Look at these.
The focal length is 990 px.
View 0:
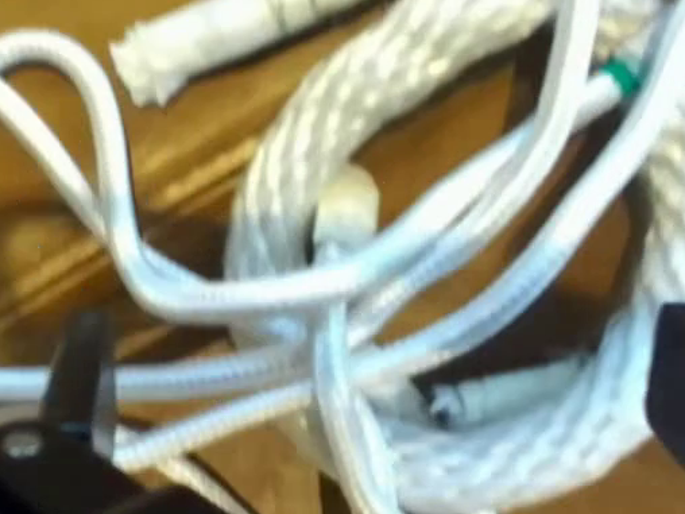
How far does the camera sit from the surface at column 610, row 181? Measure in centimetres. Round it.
approximately 20 cm
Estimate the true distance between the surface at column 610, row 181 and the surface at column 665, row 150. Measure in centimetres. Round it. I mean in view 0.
approximately 2 cm
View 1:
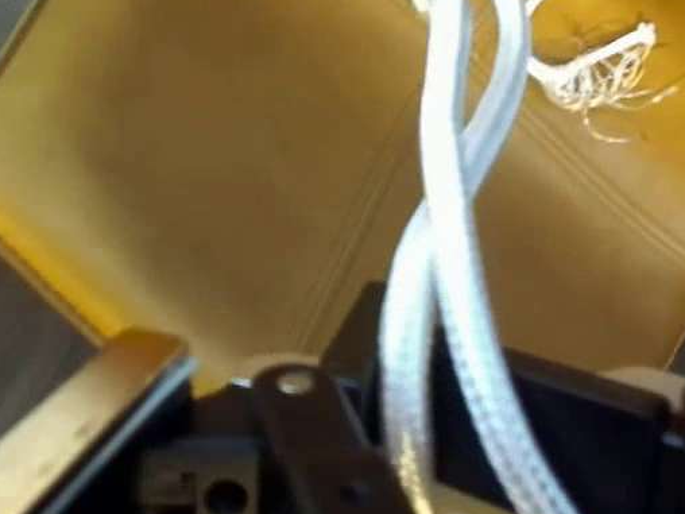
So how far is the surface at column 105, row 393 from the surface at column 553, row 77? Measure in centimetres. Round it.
approximately 49 cm
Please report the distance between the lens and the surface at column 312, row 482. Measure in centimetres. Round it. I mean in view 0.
approximately 22 cm
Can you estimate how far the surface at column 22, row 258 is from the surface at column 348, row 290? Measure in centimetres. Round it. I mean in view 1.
approximately 16 cm
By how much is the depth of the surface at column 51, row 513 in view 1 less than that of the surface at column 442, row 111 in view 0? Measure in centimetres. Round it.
12 cm
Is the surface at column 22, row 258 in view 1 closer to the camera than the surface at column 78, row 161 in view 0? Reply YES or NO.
NO
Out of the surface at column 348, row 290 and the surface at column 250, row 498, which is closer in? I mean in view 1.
the surface at column 250, row 498
